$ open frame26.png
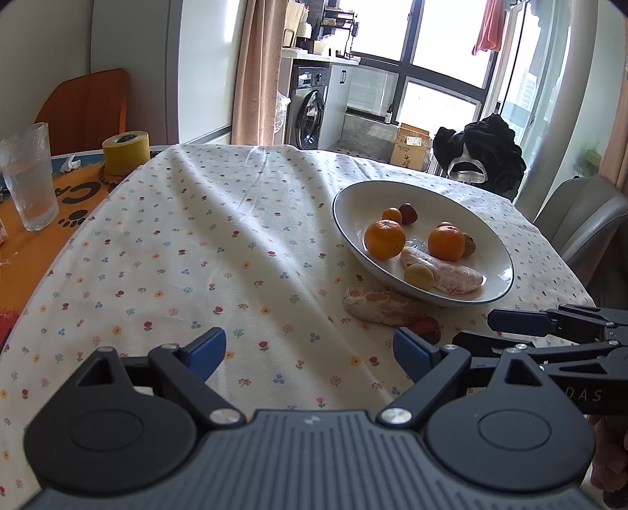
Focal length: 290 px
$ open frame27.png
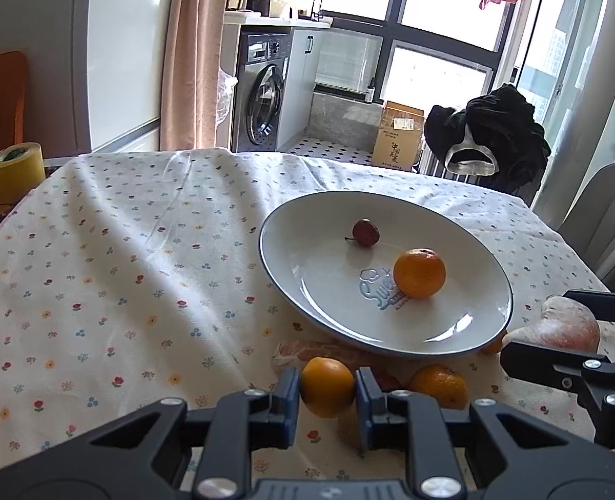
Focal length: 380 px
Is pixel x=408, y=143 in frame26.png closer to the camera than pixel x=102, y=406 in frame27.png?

no

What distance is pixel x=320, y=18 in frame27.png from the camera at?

239.8 cm

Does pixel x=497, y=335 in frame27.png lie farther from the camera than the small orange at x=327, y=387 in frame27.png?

yes

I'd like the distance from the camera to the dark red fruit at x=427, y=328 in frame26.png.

20.6 cm

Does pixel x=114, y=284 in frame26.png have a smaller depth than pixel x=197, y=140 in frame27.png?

yes

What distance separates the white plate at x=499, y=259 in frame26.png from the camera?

27.4 cm

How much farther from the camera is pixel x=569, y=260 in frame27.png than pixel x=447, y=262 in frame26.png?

14.8 cm

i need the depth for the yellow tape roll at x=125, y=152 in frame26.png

35.0 cm

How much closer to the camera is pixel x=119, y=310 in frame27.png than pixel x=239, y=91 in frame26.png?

74.9 cm

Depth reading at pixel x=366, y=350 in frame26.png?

20.6 cm

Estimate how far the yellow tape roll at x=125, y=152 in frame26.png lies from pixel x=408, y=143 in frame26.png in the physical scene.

230.5 cm

